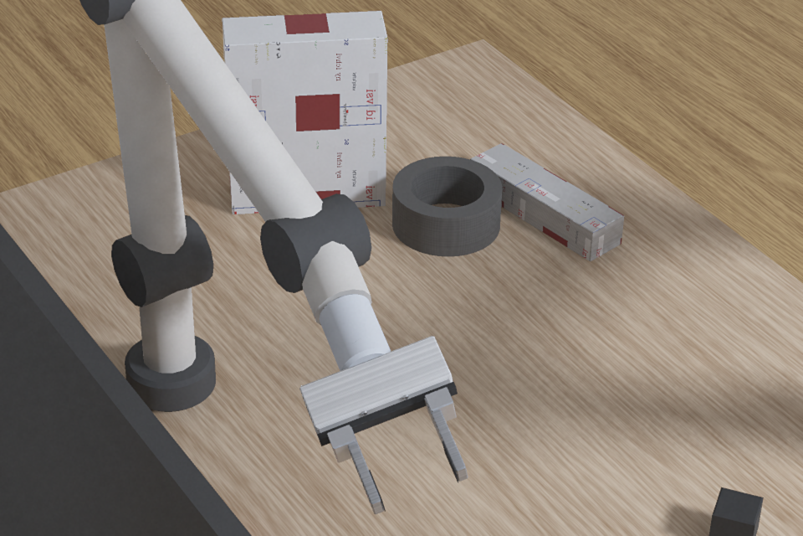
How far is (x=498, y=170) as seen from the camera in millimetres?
2036

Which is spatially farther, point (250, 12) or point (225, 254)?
point (250, 12)

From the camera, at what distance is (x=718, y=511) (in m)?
1.629

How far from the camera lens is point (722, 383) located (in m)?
1.822

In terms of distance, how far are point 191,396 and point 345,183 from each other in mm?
351

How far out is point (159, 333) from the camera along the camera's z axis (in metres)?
1.741

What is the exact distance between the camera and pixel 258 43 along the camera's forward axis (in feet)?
6.268

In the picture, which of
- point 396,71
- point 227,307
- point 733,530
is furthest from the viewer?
point 396,71

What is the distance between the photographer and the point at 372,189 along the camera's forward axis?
2031mm

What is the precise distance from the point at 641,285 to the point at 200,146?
522mm

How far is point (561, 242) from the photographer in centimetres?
199.4

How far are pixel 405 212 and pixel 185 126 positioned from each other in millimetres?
1721

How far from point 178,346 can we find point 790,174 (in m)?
2.007

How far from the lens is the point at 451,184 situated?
203.6 cm

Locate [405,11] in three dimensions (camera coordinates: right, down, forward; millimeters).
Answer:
(8, -527, 3986)

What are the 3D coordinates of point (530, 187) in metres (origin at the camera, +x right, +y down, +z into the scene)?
(0.134, -0.084, 2.012)

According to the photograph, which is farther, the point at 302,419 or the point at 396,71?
the point at 396,71
